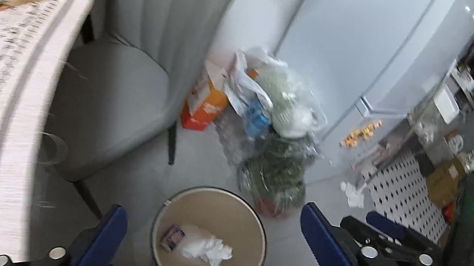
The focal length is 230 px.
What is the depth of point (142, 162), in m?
0.935
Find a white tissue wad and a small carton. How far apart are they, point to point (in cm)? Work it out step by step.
White tissue wad: at (199, 244), depth ≈ 61.5 cm
Small carton: at (207, 100), depth ≈ 93.4 cm
Difference across the image ≈ 47.1 cm
Depth difference = 93.4 - 61.5 = 31.9 cm
Straight-line distance = sqrt(difference across the image^2 + depth difference^2) = sqrt(47.1^2 + 31.9^2) = 56.9 cm
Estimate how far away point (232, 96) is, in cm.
90.5
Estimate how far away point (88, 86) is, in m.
0.533
